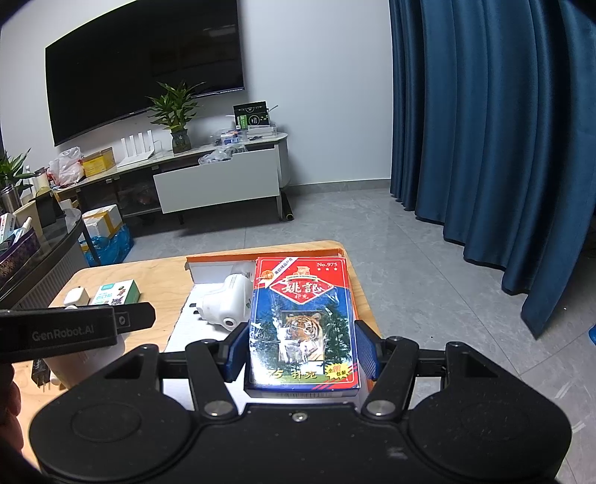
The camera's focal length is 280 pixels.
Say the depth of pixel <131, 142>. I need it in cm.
Roughly 139 centimetres.
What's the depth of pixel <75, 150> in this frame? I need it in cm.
Close to 121 centimetres.
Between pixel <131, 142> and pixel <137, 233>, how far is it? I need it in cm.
About 59 centimetres.
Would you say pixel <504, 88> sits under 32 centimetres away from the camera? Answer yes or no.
no
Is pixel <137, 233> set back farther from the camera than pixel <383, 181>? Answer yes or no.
no
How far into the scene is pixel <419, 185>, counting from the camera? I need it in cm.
Close to 136 centimetres.
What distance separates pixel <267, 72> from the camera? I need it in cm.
Approximately 135 centimetres.
